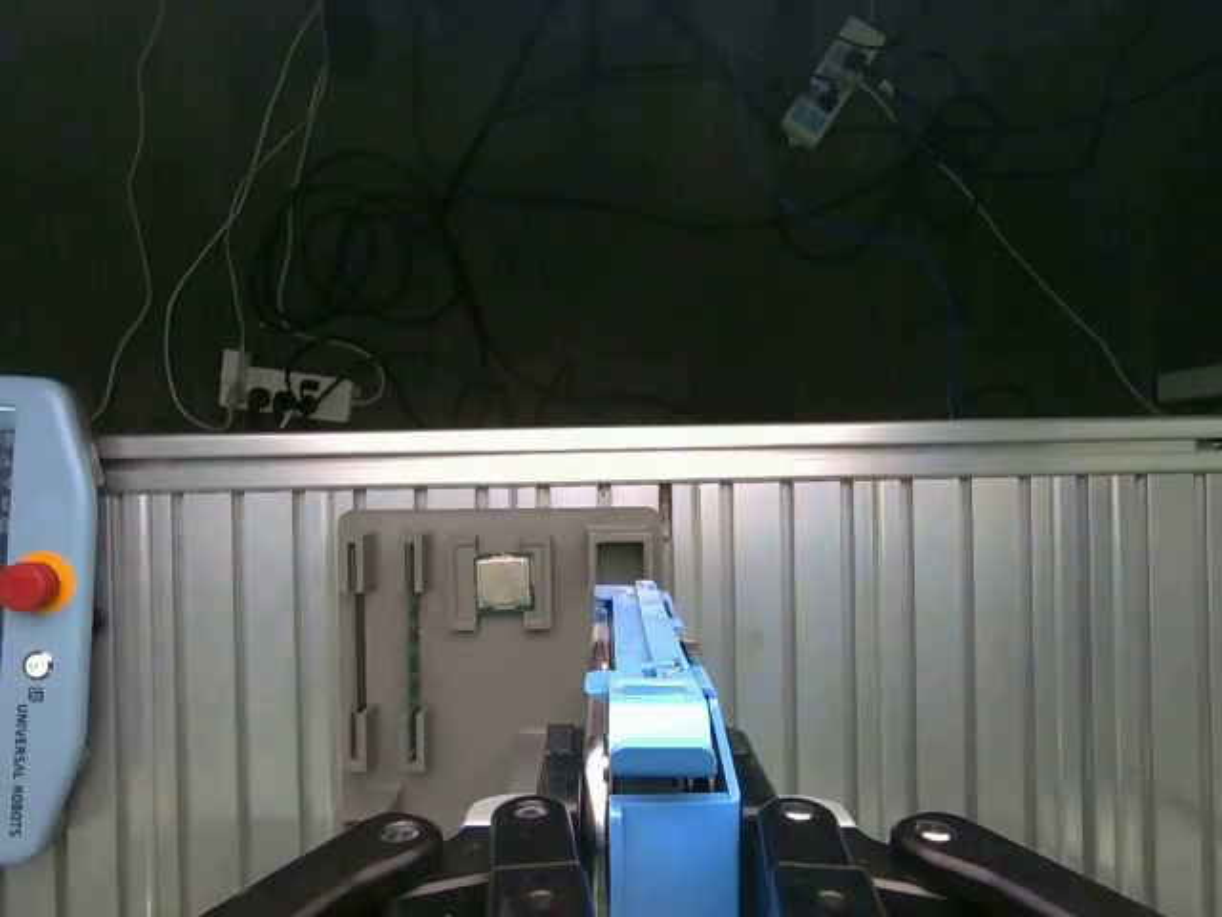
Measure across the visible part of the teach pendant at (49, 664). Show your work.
Real span ~ 28.2 cm
Endpoints: (49, 381), (49, 841)
Span in pixels = 841 - 381 = 460 px
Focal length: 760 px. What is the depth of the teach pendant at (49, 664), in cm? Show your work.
Distance from the camera = focal length * real span / span in pixels = 760 * 28.2 / 460 = 46.6 cm
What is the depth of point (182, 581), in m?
0.489
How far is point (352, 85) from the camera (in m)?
1.327
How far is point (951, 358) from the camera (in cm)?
134.3
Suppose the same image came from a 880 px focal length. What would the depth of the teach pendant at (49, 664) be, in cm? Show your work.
Distance from the camera = focal length * real span / span in pixels = 880 * 28.2 / 460 = 53.9 cm
